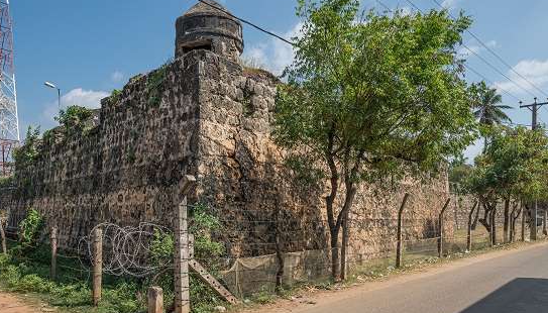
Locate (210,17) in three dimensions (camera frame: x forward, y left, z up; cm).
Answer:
(1399, 194, 423)

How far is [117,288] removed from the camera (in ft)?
33.6

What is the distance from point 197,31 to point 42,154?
8.62 meters

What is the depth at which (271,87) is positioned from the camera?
12.4 metres

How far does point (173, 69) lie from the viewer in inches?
442

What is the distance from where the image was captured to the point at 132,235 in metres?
11.6

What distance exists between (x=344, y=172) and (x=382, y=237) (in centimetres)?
537

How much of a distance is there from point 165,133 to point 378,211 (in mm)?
8491

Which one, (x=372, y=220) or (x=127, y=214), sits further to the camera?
(x=372, y=220)

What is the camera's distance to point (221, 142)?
10.6m

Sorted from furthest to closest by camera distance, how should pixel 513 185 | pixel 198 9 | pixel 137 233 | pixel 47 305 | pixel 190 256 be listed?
pixel 513 185
pixel 198 9
pixel 137 233
pixel 47 305
pixel 190 256

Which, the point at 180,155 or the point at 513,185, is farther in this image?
the point at 513,185

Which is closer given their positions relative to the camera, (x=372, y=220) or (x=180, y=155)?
(x=180, y=155)

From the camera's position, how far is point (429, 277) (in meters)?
11.9

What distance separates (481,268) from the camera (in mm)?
13262

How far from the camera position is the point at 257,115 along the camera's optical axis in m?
11.7

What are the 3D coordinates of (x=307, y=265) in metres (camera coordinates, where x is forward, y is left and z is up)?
(11.01, -0.81, -2.64)

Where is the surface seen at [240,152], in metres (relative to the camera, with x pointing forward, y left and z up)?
(10.99, 0.81, 0.08)

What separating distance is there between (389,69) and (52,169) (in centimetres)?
1302

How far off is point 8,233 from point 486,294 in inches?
764

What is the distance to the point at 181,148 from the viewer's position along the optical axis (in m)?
10.6

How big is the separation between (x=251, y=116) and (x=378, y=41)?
3.55 meters

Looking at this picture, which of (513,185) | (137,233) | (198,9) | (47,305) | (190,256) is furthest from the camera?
(513,185)
